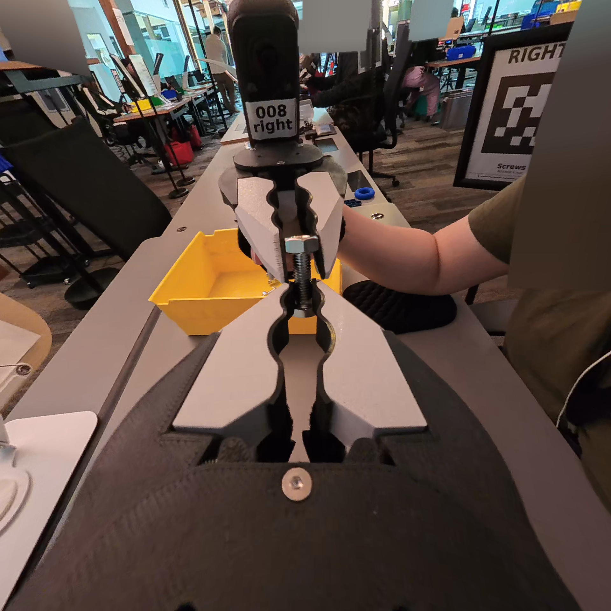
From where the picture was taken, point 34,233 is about 175 cm away.
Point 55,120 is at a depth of 332 cm.
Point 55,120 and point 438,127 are 515 cm apart.
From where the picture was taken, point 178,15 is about 492 cm away.
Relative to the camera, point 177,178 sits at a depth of 367 cm.
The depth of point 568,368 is 26 cm.
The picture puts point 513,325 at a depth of 35 cm.
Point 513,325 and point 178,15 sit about 772 cm from each other.
